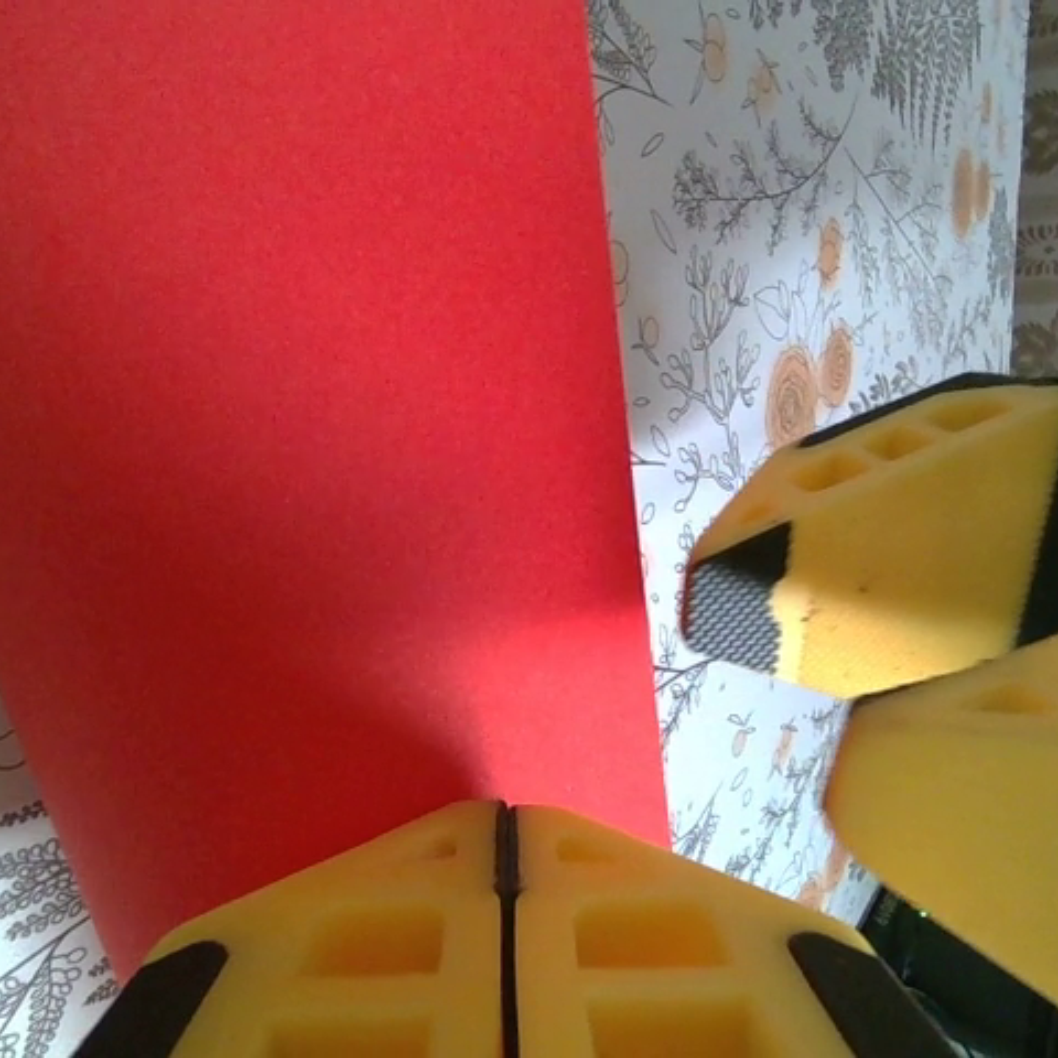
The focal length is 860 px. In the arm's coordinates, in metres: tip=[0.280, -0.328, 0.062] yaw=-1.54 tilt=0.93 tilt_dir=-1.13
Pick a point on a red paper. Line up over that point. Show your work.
Red paper: at (225, 287)
Going straight down, the gripper lands at: (372, 794)
Gap right in the picture ≈ -0.015 m
Gap up in the picture ≈ 0.059 m
Picture right, in the arm's axes = (cos(yaw), sin(yaw)) = (cos(-1.54), sin(-1.54)) = (0.031, -1.000)
Picture up, in the arm's axes = (-sin(yaw), cos(yaw)) = (1.000, 0.031)
Move = gap right * picture right + gap up * picture up = -0.015 * (0.031, -1.000) + 0.059 * (1.000, 0.031) = (0.059, 0.017) m
Goal = tip + move = (0.280, -0.328) + (0.059, 0.017) = (0.339, -0.311) m
Length of the move = sqrt(0.059^2 + 0.017^2) = 0.061 m
Lined up to begin with (within 0.02 m)? 0.061 >= 0.02, so no
